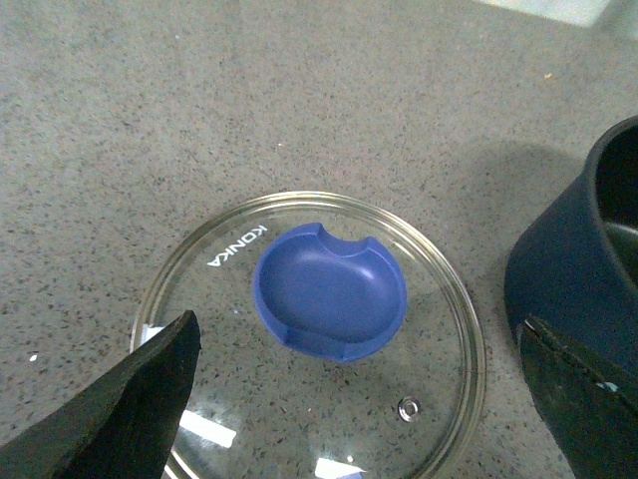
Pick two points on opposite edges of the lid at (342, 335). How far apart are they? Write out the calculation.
True size ~ 17.0 cm
Opposite edges: (133, 335), (480, 335)
Size in pixels = 480 - 133 = 347 px
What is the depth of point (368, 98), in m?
0.314
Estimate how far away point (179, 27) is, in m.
0.345
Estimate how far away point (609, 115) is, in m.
0.342
